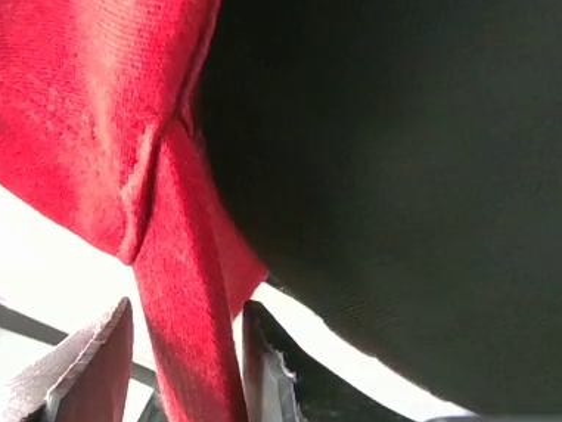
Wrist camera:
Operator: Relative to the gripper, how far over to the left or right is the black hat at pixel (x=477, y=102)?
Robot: Right 2.1 in
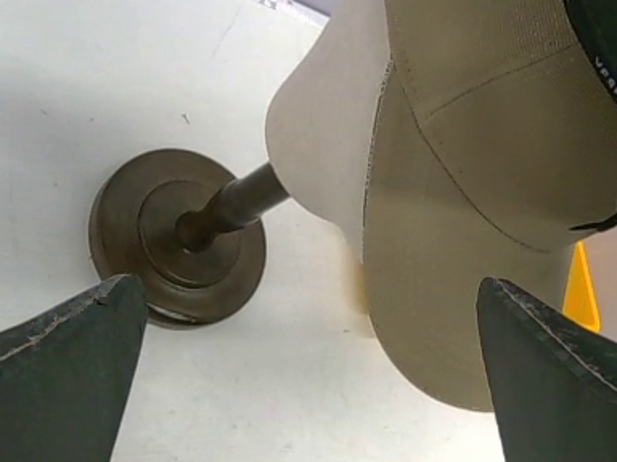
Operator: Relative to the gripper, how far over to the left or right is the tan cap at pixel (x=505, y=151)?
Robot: Right 2.6 in
